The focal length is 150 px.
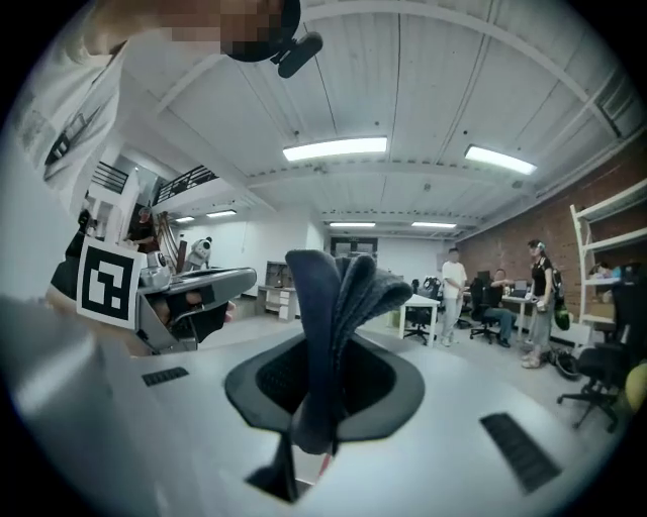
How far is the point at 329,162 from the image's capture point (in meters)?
2.27

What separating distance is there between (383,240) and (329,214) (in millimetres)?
2048

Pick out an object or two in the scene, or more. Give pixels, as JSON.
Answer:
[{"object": "folded cloth", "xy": [340, 302]}]

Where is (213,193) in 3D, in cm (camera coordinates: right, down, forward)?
(-271.7, -147.5, 300.7)

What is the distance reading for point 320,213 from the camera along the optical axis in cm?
447.7

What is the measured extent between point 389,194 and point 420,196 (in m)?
0.69

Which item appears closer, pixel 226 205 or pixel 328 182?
pixel 328 182

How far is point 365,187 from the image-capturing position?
292.4 centimetres

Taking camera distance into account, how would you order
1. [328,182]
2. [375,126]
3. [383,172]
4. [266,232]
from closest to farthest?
[375,126], [383,172], [328,182], [266,232]

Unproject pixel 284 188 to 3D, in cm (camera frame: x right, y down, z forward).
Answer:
(-95.7, -147.2, 314.0)

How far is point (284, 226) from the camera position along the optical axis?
3.84 m

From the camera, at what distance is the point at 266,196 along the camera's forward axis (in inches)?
134.75

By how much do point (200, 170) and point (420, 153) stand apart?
5.54m

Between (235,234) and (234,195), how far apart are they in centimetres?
127.7

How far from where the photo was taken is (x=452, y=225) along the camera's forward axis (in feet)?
11.03

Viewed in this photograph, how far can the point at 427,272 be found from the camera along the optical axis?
14.724 feet

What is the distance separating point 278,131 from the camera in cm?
167.0

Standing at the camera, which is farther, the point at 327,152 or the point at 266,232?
the point at 266,232
